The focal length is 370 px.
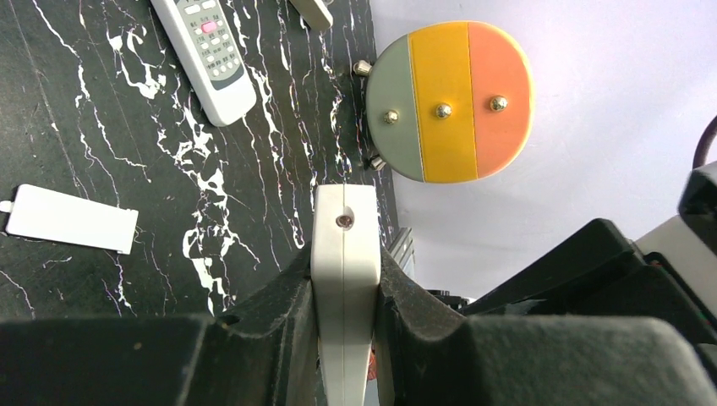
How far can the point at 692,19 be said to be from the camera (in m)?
0.558

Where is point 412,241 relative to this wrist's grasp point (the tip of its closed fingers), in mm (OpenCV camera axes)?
(146, 65, 722)

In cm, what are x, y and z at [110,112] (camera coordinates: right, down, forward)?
(-14.1, -5.5, 21.1)

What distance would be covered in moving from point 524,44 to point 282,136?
520mm

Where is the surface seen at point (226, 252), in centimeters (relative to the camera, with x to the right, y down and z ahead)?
(-10.2, 3.7, 29.7)

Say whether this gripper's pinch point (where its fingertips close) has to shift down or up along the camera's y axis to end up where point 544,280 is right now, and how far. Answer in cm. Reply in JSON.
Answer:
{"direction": "down", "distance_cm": 2.1}

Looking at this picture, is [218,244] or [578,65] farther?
[578,65]

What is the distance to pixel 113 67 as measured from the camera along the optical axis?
21.4cm

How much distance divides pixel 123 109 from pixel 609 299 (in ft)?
0.959

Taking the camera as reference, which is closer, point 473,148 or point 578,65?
point 473,148

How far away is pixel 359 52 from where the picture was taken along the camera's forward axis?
601mm

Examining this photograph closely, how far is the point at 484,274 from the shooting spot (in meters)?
0.826

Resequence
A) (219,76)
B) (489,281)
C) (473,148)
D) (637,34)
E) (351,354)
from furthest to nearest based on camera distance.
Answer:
(489,281)
(637,34)
(473,148)
(219,76)
(351,354)

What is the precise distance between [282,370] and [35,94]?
20.1cm

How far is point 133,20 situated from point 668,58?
750 mm

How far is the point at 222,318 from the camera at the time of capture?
76 mm

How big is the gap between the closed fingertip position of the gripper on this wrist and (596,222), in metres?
0.134

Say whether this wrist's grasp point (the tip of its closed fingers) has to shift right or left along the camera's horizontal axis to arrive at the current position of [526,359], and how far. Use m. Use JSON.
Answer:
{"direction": "right", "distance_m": 0.018}

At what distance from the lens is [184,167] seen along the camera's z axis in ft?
0.855

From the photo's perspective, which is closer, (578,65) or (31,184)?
(31,184)

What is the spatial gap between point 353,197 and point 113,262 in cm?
17.1

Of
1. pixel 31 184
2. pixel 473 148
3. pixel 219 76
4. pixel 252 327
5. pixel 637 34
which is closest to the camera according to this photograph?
pixel 252 327

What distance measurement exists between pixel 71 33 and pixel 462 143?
0.465 metres

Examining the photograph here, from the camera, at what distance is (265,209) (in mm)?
349

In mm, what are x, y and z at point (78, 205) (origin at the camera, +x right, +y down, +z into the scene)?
(-146, -1, 192)

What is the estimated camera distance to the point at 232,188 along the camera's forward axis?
30.7 cm

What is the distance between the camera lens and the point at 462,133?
1.744 feet
